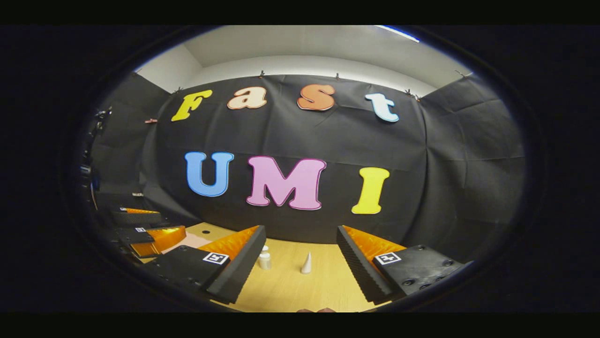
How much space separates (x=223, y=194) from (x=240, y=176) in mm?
165

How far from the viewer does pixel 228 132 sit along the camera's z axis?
65.9 cm

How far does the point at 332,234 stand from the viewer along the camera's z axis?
68.1 cm

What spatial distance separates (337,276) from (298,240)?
0.322 m

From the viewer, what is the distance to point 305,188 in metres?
0.650

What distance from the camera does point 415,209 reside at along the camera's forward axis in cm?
61.9

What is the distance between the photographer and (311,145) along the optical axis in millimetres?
633

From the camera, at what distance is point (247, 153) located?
2.170ft

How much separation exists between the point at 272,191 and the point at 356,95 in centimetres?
73.6

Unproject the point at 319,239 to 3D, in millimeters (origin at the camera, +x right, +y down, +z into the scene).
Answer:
(102, 358, 691)

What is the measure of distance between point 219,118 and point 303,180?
2.141 ft

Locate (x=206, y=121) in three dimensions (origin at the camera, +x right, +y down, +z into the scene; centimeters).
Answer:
(-57.1, -40.1, 63.0)

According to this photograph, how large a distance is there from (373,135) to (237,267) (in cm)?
74.6

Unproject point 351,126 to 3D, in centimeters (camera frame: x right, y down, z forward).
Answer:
(24.7, -29.3, 61.0)

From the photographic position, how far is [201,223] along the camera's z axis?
761 millimetres

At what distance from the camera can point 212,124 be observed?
0.659 m

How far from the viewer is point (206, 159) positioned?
684mm

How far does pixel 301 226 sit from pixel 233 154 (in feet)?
1.803
